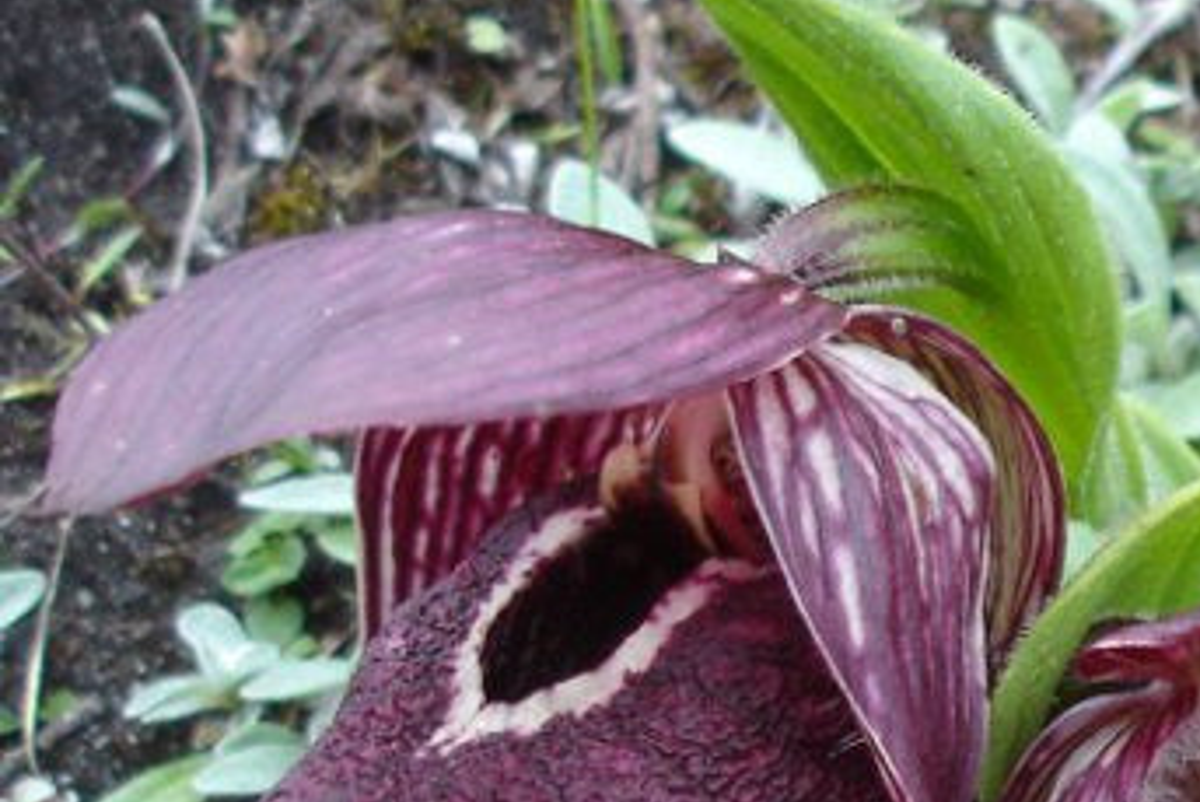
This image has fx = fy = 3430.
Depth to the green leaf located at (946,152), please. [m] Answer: 0.280
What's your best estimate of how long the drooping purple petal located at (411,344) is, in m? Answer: 0.054
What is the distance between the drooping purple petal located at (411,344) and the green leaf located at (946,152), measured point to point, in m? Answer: 0.061
